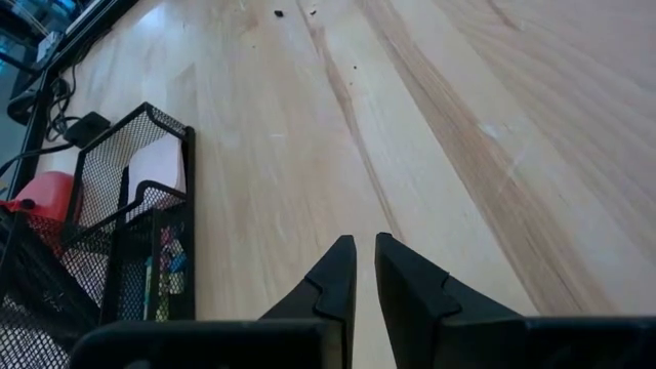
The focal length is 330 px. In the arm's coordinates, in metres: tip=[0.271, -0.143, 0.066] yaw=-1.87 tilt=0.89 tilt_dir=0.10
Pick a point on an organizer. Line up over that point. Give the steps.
Organizer: at (134, 246)
Where the gripper would land: (417, 283)
Gap right in the image ≈ -0.245 m
Gap up in the image ≈ 0.050 m
Image right, in the arm's axes = (cos(yaw), sin(yaw)) = (cos(-1.87), sin(-1.87)) = (-0.295, -0.956)
Image up, in the arm's axes = (-sin(yaw), cos(yaw)) = (0.956, -0.295)
Move = gap right × image right + gap up × image up = -0.245 × (-0.295, -0.956) + 0.050 × (0.956, -0.295) = (0.120, 0.219) m
Target = tip + move = (0.271, -0.143) + (0.120, 0.219) = (0.391, 0.076) m
Distance to move = √(0.120² + 0.219²) = 0.250 m
Lined up before the move (within 0.02 m)? 0.250 ≥ 0.02, so no
